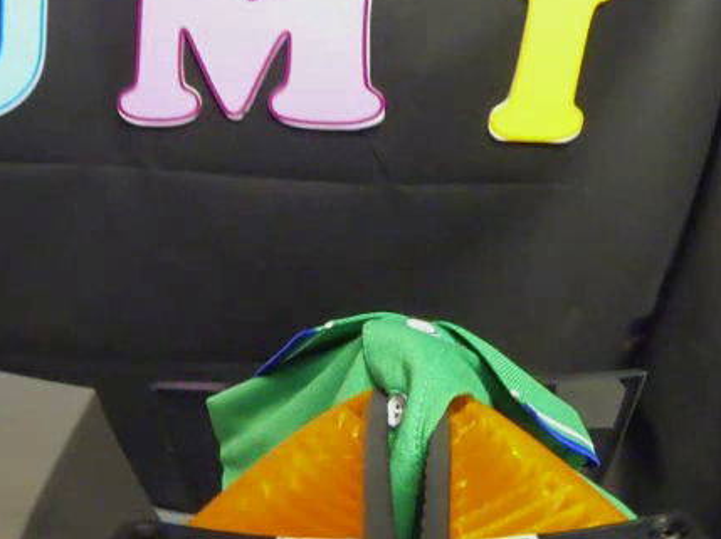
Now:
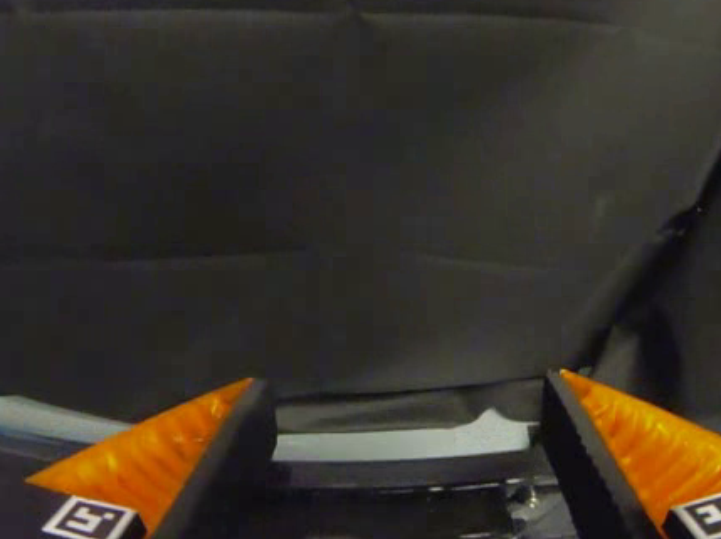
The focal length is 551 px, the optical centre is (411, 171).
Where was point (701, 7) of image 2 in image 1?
[635, 163]
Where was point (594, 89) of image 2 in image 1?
[560, 230]
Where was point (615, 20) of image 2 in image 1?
[570, 180]
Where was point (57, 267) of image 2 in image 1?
[146, 366]
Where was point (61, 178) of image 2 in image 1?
[165, 295]
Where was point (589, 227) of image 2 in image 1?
[567, 336]
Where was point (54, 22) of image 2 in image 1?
[177, 179]
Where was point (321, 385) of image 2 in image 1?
hidden
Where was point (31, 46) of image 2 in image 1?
[156, 193]
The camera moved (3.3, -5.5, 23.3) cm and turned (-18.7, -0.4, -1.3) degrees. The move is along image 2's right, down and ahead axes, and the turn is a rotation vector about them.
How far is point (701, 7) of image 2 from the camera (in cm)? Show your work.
Same point in image 1: (635, 163)
Lens distortion: too large to triangulate
Estimated depth ≈ 53.6 cm
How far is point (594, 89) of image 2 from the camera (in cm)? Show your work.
Same point in image 1: (560, 230)
Lens distortion: too large to triangulate
Estimated depth ≈ 58.3 cm
